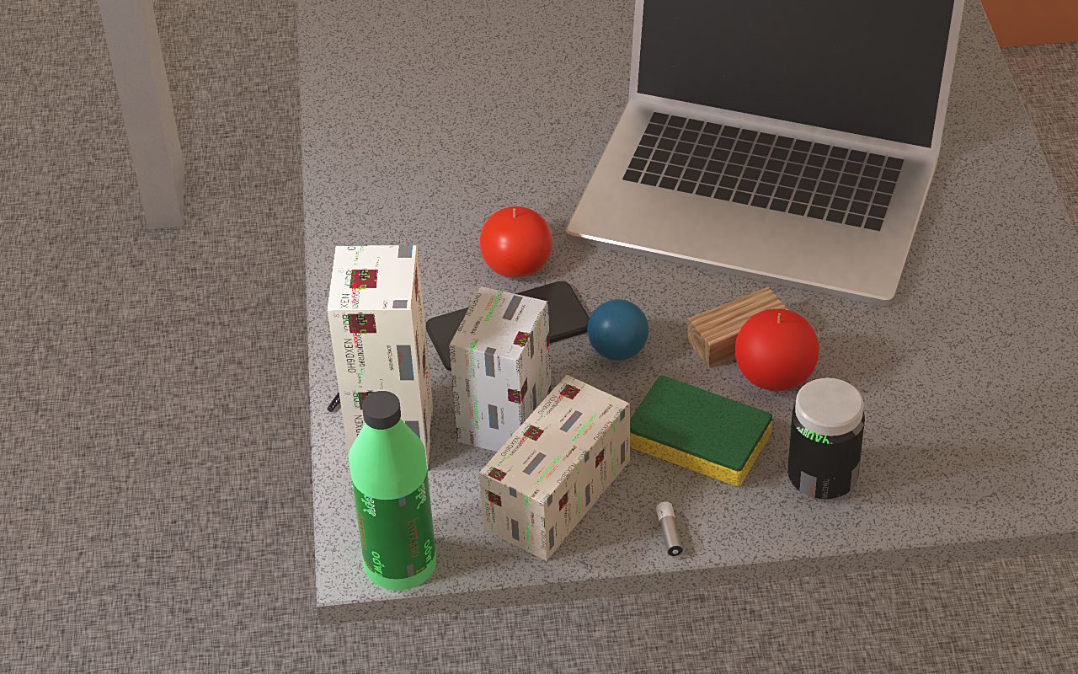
How far away from the viewer does the ball seen at <618, 329> sit?
(1) 2 ft
(2) 6 ft
(3) 4 ft
(4) 1 ft
2
Identify the one closer to the camera: the bottle seen at <392, 496> or the laptop seen at <777, 139>.
(1) the bottle
(2) the laptop
1
From where this photo was taken, how far away is the spot at <490, 468>?
(1) 3 ft
(2) 10 ft
(3) 2 ft
(4) 6 ft
4
Depth-wise, which is further back, the jar seen at <826, 438> or the spot at <365, 238>?
(1) the jar seen at <826, 438>
(2) the spot at <365, 238>
2
Find the depth of the spot at <672, 210>.
(1) 20 ft
(2) 7 ft
(3) 4 ft
(4) 12 ft
2
Under 10 ft from the camera, the spot at <402, 474>?
(1) Yes
(2) No
1
